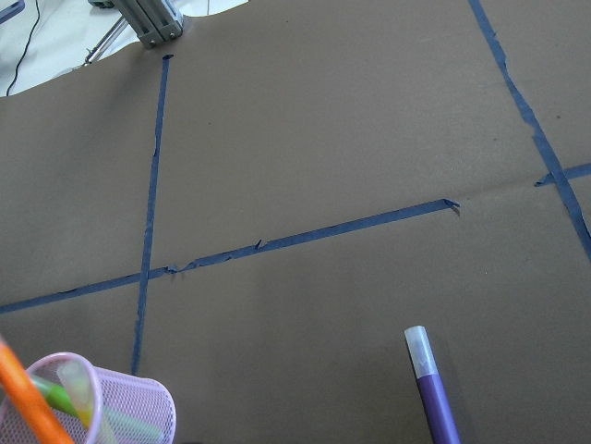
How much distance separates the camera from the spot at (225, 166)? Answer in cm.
47.7
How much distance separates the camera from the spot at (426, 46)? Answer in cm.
46.0
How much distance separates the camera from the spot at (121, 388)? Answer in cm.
31.8
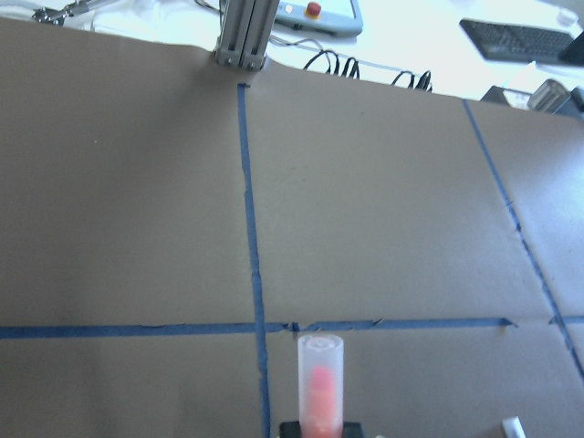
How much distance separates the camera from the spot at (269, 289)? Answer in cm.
43.7
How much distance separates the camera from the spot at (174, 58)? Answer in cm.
57.6
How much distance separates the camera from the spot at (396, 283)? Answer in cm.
49.0
